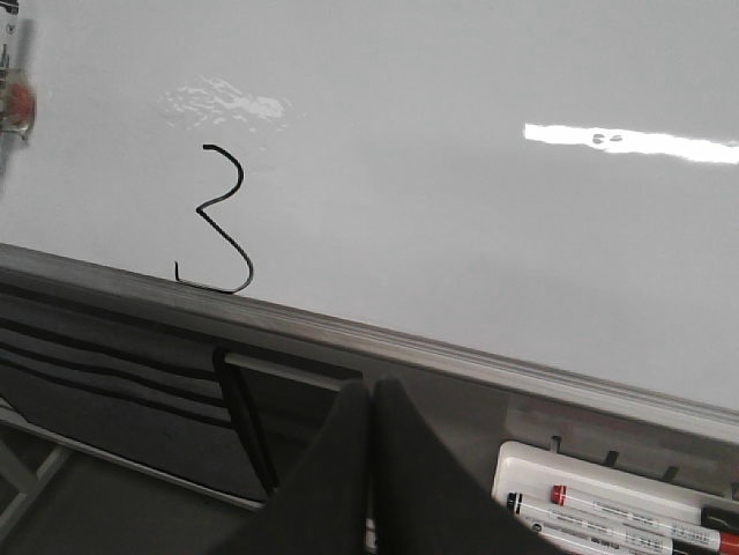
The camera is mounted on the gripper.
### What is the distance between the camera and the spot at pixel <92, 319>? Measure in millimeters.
I'd say 529mm.

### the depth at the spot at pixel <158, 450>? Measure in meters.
It's about 0.675m away.

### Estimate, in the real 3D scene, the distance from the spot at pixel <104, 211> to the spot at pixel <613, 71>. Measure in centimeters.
It comes to 34.3cm.

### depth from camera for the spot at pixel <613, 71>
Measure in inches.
The depth is 11.2in.

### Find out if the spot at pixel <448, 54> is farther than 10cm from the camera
Yes.

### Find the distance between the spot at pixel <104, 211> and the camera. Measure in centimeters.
Roughly 41.0cm.

